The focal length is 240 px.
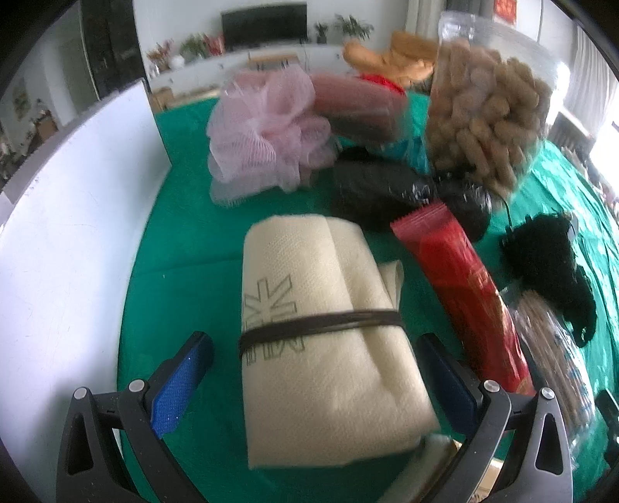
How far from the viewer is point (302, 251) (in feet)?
0.316

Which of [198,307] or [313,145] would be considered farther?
[313,145]

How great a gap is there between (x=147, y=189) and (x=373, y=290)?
0.181 meters

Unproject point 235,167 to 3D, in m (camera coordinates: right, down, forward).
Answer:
(-0.043, -0.054, 0.120)

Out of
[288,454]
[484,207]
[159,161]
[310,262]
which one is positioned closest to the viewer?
[288,454]

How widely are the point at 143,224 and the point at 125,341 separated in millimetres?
89

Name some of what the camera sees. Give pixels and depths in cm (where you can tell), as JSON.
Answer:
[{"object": "red packet", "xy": [464, 294], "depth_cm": 9.2}, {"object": "white board", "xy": [70, 232]}]

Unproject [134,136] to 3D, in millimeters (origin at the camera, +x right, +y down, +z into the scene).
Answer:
(-135, -97, 123)

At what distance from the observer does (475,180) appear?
12.2cm

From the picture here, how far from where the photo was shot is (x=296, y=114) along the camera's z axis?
0.123 m

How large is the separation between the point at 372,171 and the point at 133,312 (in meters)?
0.162

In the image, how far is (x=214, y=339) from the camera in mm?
108

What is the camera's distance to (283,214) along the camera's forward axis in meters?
0.150

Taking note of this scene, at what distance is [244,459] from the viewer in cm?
7.7

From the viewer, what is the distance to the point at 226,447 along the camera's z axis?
80 mm

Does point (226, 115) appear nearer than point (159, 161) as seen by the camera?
Yes

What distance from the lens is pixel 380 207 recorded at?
120 mm

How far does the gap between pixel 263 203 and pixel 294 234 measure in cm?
6.7
